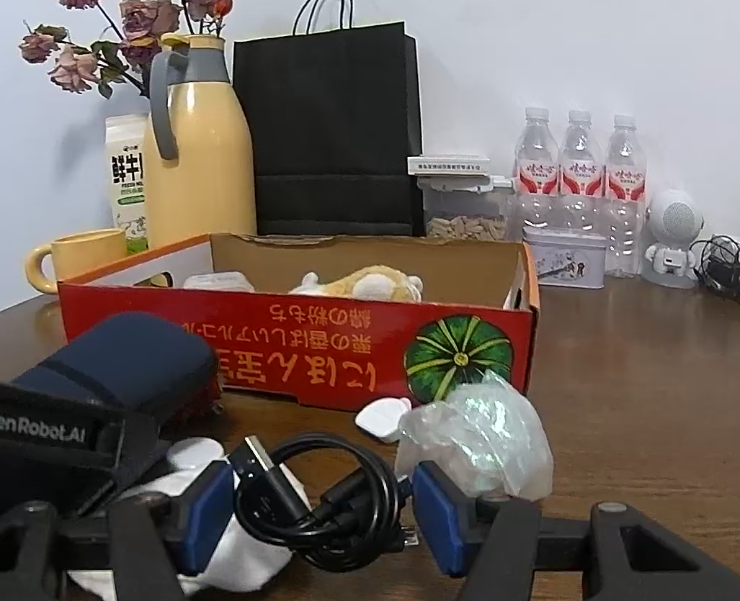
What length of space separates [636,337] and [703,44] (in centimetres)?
51.4

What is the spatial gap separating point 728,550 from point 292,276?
455mm

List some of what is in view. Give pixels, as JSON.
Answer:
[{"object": "coiled black usb cable", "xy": [323, 496]}]

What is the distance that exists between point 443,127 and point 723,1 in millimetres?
507

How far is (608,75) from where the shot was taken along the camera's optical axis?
668 millimetres

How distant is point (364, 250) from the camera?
515mm

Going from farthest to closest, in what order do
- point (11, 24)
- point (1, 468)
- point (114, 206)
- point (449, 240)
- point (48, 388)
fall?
point (11, 24)
point (114, 206)
point (449, 240)
point (48, 388)
point (1, 468)

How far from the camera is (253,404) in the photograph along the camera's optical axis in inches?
12.51

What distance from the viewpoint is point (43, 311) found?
21.13 inches

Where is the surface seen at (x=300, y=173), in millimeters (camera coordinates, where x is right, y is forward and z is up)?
(-91, 701, 172)

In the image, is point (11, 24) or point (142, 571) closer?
point (142, 571)

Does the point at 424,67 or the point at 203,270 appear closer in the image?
the point at 203,270

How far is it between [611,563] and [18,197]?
47.82 inches

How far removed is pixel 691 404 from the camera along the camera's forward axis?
315 millimetres

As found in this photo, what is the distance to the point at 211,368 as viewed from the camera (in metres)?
0.255

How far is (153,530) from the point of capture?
0.255 feet

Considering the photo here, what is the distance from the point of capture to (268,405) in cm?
31.5

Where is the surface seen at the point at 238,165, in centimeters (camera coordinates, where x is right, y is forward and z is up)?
(-15.3, 61.2, 16.2)
